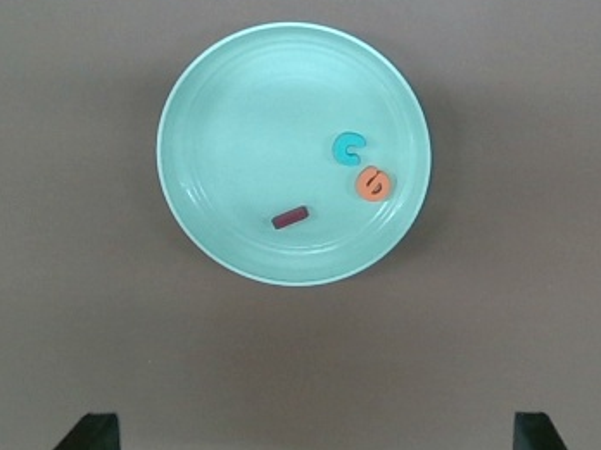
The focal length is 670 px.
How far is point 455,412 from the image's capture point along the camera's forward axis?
580 mm

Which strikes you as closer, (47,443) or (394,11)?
(394,11)

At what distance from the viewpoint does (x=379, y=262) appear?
1.756ft

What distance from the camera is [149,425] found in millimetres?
602

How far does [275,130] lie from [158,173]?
98 mm

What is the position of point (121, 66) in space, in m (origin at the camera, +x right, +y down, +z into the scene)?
(-0.130, -0.117, 0.494)

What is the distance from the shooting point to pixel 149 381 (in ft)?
1.92

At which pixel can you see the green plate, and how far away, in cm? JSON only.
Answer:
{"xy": [235, 133], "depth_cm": 50.2}

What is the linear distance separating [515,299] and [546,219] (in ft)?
0.23

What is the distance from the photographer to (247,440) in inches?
23.70

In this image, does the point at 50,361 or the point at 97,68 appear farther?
the point at 50,361

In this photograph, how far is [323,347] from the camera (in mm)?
565

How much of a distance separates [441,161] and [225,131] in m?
0.16

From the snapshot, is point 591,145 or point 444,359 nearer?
point 591,145

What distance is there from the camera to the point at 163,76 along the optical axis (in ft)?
1.62

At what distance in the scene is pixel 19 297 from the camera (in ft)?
1.86

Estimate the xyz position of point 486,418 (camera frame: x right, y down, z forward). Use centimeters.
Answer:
(16.1, 16.7, 58.0)

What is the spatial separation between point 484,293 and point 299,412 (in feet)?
0.62
